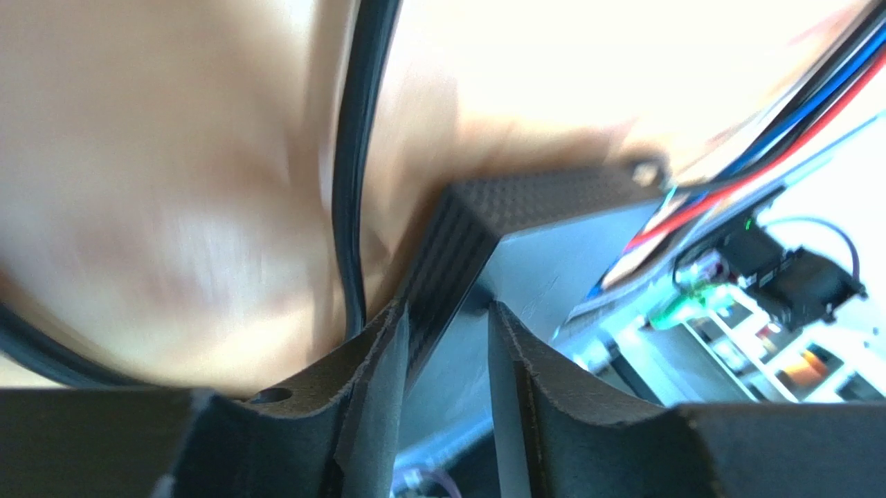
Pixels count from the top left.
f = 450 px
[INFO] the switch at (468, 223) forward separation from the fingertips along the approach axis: 1.0 centimetres
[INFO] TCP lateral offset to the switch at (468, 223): Right: 0.6 centimetres
